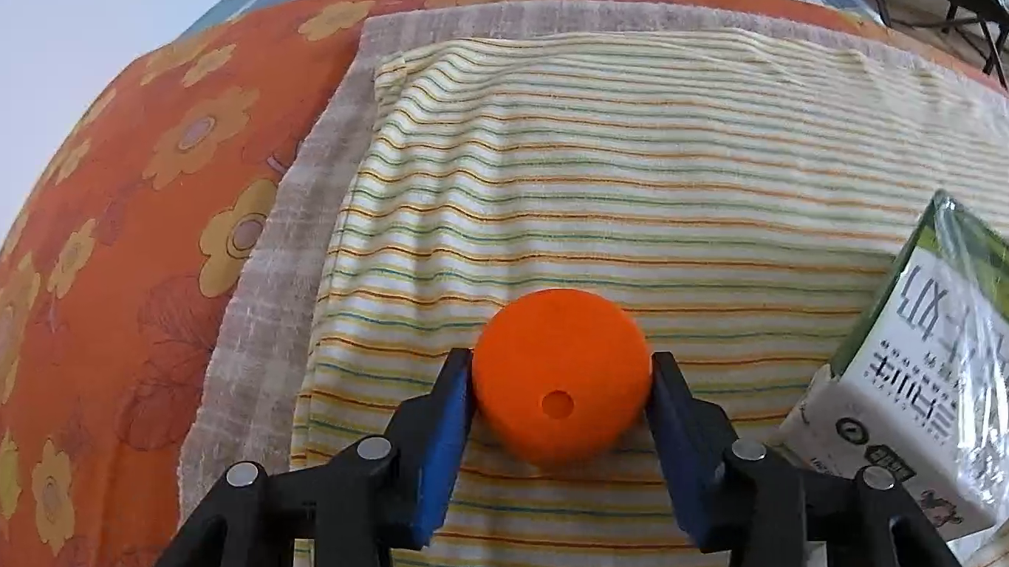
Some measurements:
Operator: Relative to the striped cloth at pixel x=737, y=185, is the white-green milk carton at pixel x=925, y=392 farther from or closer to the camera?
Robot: closer
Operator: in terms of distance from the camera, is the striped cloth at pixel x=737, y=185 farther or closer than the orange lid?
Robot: farther
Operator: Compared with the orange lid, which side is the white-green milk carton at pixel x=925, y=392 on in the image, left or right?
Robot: right
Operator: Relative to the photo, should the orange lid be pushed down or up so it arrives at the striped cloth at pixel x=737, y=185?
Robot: up
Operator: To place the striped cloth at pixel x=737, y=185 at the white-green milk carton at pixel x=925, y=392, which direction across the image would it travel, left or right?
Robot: right
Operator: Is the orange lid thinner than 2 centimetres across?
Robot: no
